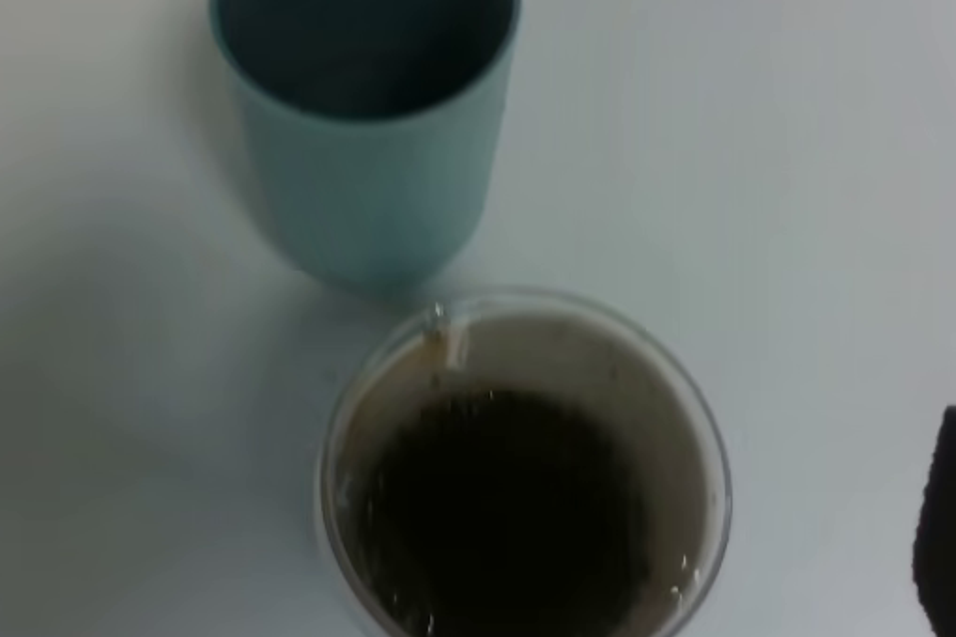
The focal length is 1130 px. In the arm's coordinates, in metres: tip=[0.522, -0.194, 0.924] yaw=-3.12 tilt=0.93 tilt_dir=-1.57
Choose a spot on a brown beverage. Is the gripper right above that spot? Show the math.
Brown beverage: at (506, 521)
Where the gripper would land: below the picture
Offset right in the picture ≈ 0.018 m
Offset up in the picture ≈ 0.041 m
Picture right, in the arm's axes = (cos(yaw), sin(yaw)) = (cos(-3.12), sin(-3.12)) = (-1.000, -0.022)
Picture up, in the arm's axes = (-sin(yaw), cos(yaw)) = (0.022, -1.000)
Move = offset right * picture right + offset up * picture up = 0.018 * (-1.000, -0.022) + 0.041 * (0.022, -1.000) = (-0.017, -0.041) m
Goal = tip + move = (0.522, -0.194) + (-0.017, -0.041) = (0.505, -0.235) m
Length of the move = sqrt((-0.017)^2 + (-0.041)^2) = 0.044 m
Lined up (within 0.02 m)? 0.044 >= 0.02, so no
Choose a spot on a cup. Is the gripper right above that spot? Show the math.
Cup: at (526, 485)
Where the gripper would land: below the picture
Offset right in the picture ≈ 0.023 m
Offset up in the picture ≈ 0.049 m
Picture right, in the arm's axes = (cos(yaw), sin(yaw)) = (cos(-3.12), sin(-3.12)) = (-1.000, -0.022)
Picture up, in the arm's axes = (-sin(yaw), cos(yaw)) = (0.022, -1.000)
Move = offset right * picture right + offset up * picture up = 0.023 * (-1.000, -0.022) + 0.049 * (0.022, -1.000) = (-0.022, -0.050) m
Goal = tip + move = (0.522, -0.194) + (-0.022, -0.050) = (0.500, -0.244) m
Length of the move = sqrt((-0.022)^2 + (-0.050)^2) = 0.055 m
Lined up (within 0.02 m)? 0.055 >= 0.02, so no
